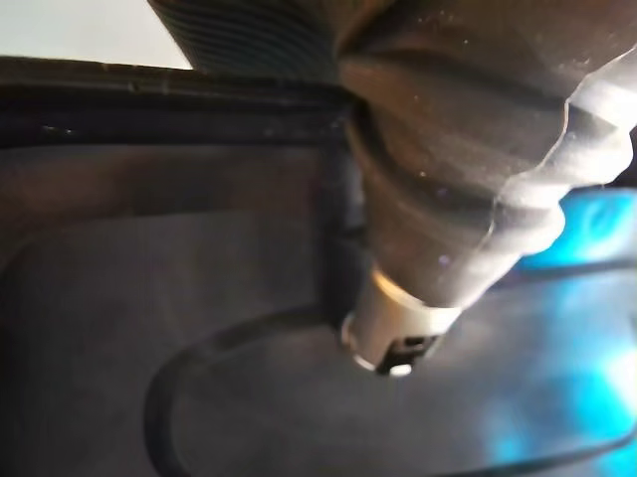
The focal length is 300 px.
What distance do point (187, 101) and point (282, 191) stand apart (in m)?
0.039

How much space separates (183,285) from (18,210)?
5.4 cm

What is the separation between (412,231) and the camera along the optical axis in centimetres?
6.2

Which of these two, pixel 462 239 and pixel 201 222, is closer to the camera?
pixel 462 239

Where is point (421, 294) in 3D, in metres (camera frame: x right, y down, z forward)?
(0.023, 0.012, 0.074)

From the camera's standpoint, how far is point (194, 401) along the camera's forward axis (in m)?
0.100

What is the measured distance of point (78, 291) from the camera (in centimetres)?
9.7

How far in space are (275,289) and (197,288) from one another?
0.027 m

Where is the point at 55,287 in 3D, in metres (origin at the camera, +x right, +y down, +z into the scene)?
(-0.086, 0.013, 0.096)

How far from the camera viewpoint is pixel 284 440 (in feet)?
0.341

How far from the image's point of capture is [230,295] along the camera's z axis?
4.21 inches

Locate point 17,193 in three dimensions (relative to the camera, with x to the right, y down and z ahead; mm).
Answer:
(-96, -17, 92)

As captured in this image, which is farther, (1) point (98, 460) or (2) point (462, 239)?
(1) point (98, 460)

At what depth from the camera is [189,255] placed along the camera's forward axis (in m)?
0.105

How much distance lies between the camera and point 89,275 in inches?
3.89

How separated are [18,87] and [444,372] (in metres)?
0.169

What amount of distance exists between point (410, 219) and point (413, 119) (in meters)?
0.018

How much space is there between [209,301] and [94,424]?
0.163 feet

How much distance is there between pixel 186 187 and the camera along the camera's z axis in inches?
4.06

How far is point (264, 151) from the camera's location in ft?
0.338
